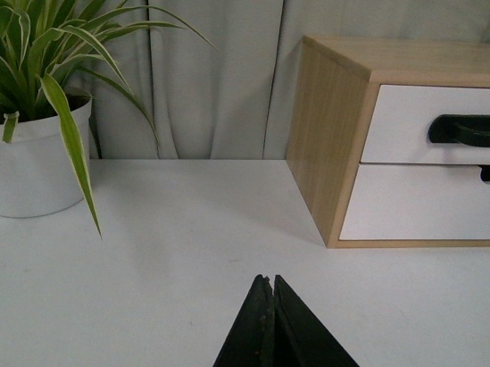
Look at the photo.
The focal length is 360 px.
quick check: the plant located at (20, 156) left or right of the tool tip
[A] left
[B] right
Answer: [A] left
The plant located at (20, 156) — how far ahead of the fingertips along the approach axis?
[A] 17.7 cm
[B] 30.8 cm
[C] 53.6 cm
Answer: [B] 30.8 cm
